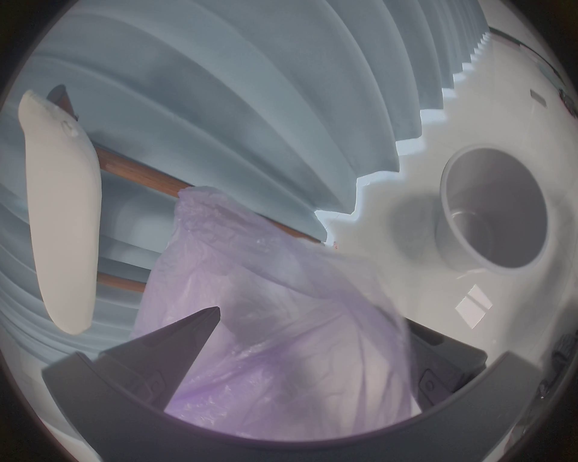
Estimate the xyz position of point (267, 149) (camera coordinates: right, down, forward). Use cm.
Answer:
(-4.7, -17.5, 31.0)

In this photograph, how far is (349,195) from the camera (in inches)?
18.39

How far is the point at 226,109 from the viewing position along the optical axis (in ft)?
0.70

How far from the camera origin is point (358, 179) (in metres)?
0.53

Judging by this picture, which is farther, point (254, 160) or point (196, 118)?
point (254, 160)

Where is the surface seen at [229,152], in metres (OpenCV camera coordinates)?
(-0.141, -0.188, 0.333)

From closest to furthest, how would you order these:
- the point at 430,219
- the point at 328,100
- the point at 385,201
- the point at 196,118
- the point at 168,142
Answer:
the point at 168,142
the point at 196,118
the point at 328,100
the point at 430,219
the point at 385,201

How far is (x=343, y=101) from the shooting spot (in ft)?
0.90

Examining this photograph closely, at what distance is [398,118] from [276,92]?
0.40 m

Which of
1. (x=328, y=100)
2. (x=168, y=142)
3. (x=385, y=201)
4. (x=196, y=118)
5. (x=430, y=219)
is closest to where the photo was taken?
(x=168, y=142)

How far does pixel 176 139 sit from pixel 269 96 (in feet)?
0.59

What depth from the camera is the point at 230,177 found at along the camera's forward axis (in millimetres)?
285

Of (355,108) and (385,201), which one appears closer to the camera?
(355,108)

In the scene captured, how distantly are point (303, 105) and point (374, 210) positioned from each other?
15.13 inches

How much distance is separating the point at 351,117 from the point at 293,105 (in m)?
0.15

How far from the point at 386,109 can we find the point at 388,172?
0.24m

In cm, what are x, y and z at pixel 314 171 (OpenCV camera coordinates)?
(5.6, -13.4, 33.4)

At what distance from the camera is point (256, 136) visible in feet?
0.89

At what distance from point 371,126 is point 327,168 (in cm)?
16.0

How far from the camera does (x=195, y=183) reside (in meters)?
0.23

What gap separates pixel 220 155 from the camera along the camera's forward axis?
305mm

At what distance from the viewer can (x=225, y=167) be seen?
29.5 centimetres

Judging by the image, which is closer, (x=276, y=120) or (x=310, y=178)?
(x=276, y=120)
